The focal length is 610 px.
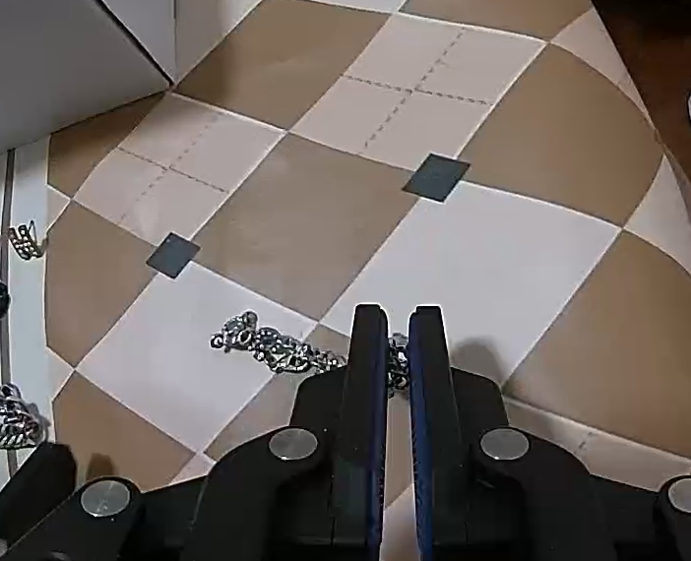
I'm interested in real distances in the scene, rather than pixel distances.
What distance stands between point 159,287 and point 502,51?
0.125 m

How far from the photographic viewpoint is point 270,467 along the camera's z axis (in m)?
0.077

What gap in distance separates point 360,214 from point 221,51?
0.271 feet

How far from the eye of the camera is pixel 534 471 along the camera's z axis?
0.237 feet

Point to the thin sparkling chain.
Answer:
[273, 348]

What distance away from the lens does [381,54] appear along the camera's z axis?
17.9 centimetres

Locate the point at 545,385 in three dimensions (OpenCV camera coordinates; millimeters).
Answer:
(46, 26, 136)

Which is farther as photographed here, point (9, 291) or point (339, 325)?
point (9, 291)

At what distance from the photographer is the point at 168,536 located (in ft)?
0.230

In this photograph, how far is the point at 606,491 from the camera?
0.074 metres

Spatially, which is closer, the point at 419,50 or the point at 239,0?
the point at 419,50

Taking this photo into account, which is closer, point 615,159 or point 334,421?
point 334,421

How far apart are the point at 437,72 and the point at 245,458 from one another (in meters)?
0.131

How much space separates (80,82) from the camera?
0.186 m

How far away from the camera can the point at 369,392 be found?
0.093 meters

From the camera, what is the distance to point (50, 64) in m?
0.173

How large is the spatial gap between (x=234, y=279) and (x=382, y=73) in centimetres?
7.6

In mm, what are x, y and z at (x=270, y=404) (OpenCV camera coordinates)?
(-21, 34, 164)
